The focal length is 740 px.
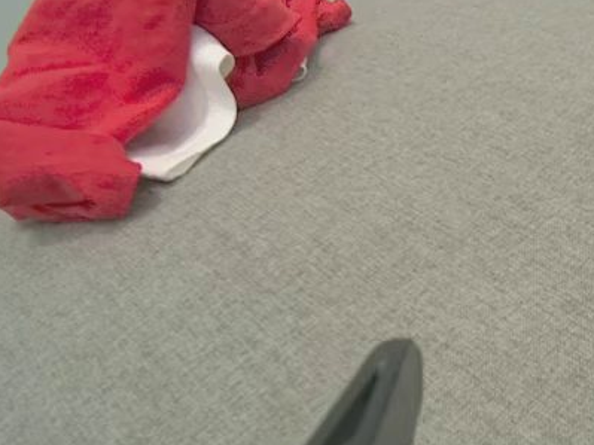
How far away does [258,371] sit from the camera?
212 mm

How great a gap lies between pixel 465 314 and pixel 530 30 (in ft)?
0.64

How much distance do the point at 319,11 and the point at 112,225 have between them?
0.17 meters

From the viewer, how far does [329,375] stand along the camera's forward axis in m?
0.20

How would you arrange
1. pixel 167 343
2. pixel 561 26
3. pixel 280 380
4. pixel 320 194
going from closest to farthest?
pixel 280 380, pixel 167 343, pixel 320 194, pixel 561 26

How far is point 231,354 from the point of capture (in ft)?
0.73

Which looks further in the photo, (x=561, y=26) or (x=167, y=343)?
(x=561, y=26)

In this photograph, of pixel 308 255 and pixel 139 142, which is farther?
pixel 139 142

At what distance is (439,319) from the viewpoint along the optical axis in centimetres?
19.6

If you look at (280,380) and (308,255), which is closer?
(280,380)

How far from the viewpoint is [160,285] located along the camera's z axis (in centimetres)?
26.9

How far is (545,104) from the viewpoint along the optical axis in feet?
0.89

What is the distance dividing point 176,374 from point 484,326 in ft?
0.30

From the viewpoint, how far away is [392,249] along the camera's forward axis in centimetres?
23.0

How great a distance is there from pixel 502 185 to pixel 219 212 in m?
0.11

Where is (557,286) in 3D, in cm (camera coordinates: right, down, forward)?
(6.7, 1.6, 18.7)

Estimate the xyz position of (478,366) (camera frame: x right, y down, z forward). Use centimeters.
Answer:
(4.3, 3.5, 17.7)

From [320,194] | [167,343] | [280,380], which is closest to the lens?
[280,380]

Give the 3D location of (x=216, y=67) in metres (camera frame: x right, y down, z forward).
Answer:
(-0.030, -0.063, 0.336)

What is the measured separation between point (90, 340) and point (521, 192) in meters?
0.14

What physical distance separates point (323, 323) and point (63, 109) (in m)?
0.17

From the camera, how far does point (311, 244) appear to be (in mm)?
251

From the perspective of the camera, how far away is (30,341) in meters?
0.28
